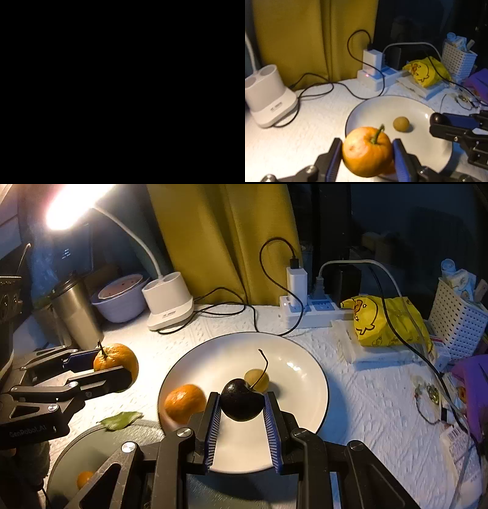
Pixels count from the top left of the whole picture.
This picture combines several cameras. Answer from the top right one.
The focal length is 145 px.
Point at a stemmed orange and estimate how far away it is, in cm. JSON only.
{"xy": [367, 154], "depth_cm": 9.3}
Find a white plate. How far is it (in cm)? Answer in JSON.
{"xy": [424, 154], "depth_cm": 21.0}
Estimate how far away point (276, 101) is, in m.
0.256
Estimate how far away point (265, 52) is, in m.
0.232
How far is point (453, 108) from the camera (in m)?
0.315
